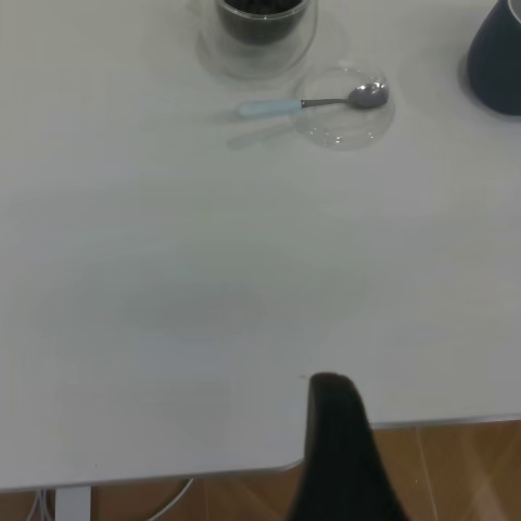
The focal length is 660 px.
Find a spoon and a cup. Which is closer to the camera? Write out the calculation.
Spoon: pixel (369, 97), depth ≈ 58.4 cm
Cup: pixel (511, 56), depth ≈ 52.5 cm
Compare the depths: 52.5 < 58.4
Closer to the camera: cup
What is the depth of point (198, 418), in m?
0.47
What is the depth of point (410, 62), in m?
0.60
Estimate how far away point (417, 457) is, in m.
1.22
